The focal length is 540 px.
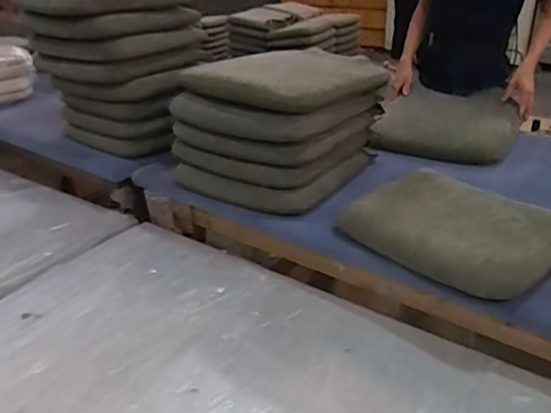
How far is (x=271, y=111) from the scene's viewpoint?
1.267m

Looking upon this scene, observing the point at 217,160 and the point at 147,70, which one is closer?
the point at 217,160

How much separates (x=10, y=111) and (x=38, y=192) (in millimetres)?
652

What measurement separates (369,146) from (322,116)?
1.306 ft

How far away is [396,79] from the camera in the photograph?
2004mm

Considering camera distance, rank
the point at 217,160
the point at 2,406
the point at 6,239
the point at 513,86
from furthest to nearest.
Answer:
the point at 513,86
the point at 6,239
the point at 217,160
the point at 2,406

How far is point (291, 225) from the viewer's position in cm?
139.8

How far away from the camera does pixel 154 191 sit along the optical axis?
166.2 centimetres

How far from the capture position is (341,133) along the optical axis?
1368mm

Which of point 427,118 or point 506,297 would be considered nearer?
point 506,297

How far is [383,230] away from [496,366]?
1.130 feet

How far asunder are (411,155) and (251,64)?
56.4 centimetres

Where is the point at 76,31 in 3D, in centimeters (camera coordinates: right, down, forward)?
(-57.3, -50.6, 156.7)

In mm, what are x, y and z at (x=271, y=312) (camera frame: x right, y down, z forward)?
(-10, 240, 1233)

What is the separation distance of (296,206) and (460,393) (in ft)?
1.907

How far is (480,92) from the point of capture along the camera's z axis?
1930mm

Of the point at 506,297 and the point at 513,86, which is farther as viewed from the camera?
the point at 513,86

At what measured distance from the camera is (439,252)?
1083 mm

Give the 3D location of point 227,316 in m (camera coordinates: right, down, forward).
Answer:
(-0.109, 0.248, 1.221)

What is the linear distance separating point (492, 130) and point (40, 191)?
5.027 feet

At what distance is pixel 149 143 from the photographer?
170.4 cm

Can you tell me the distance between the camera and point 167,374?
42.25 inches

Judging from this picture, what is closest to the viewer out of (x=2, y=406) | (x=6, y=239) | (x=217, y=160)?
(x=2, y=406)
